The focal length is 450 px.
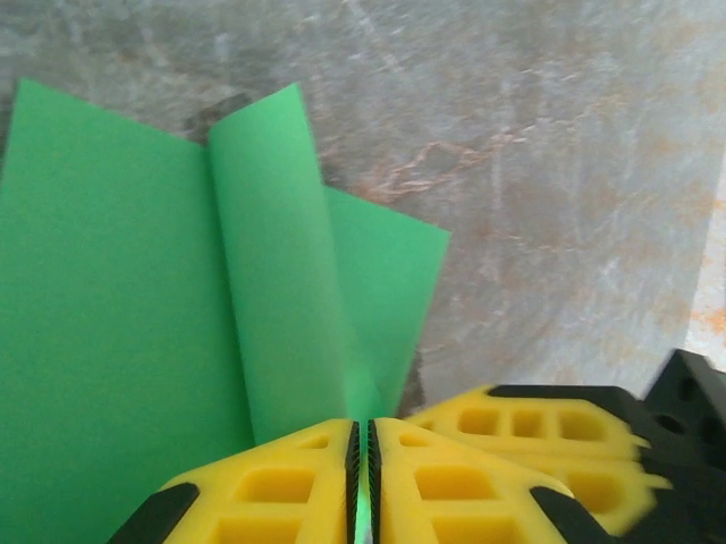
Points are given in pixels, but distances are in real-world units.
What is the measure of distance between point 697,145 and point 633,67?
20.7cm

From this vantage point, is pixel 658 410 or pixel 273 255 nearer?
pixel 273 255

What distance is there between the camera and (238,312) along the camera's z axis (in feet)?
0.256

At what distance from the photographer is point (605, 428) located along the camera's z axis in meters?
0.108

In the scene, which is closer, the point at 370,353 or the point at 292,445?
the point at 292,445

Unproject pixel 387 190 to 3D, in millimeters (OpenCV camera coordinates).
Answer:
(7, -20, 110)

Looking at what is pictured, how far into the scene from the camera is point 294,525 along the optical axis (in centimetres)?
5.7

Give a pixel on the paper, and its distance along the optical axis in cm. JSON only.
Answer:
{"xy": [126, 295], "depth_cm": 7.1}

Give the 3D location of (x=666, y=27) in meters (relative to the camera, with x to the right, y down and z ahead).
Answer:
(0.176, -0.140, 0.251)

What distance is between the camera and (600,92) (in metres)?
0.198

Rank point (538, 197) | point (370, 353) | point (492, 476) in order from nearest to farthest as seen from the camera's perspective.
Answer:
point (492, 476)
point (370, 353)
point (538, 197)

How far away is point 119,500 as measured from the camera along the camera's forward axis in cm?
7.6

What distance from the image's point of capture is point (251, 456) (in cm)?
7.2

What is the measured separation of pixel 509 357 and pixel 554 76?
4.27 inches

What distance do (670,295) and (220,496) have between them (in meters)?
0.461

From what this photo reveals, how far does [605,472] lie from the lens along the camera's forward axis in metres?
0.096

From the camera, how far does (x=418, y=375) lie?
134mm

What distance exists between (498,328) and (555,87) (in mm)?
93
